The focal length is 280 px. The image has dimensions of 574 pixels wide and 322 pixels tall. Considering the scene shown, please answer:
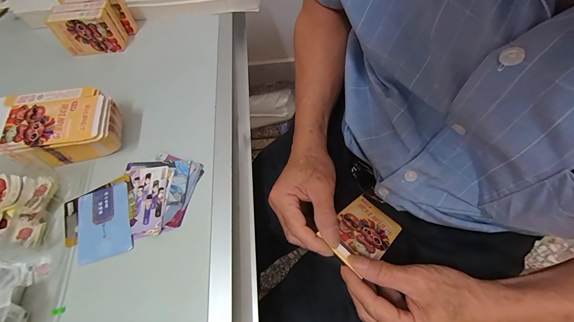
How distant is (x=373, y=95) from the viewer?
0.33m

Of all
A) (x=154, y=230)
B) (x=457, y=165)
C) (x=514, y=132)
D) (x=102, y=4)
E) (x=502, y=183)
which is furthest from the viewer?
(x=102, y=4)

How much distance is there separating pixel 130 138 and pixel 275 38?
112.3 centimetres

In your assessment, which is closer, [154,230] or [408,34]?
[408,34]

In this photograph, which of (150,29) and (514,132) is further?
(150,29)

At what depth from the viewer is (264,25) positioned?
126.7cm

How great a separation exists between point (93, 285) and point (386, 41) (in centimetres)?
37.9

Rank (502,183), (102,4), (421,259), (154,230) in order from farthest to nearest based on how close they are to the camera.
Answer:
(102,4)
(421,259)
(154,230)
(502,183)

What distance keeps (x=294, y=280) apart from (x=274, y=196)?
18.4cm

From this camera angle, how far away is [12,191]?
329 mm

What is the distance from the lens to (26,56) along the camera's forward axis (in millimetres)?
579

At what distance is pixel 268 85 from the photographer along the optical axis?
1449mm

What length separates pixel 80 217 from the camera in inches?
12.79

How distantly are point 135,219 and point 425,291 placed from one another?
31.5 centimetres

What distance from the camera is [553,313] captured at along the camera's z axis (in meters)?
0.24

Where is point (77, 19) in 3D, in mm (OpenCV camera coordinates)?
(-343, -232, 445)

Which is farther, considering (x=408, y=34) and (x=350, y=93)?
(x=350, y=93)

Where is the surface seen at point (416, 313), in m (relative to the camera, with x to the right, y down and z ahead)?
(0.115, 0.136, 0.252)

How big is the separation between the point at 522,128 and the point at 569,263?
0.585ft

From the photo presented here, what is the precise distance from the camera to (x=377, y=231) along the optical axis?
342 mm

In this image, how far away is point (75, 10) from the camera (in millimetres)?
461

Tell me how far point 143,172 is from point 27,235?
14.4cm

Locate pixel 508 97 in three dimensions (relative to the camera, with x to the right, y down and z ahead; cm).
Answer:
(13.9, -4.0, 18.2)
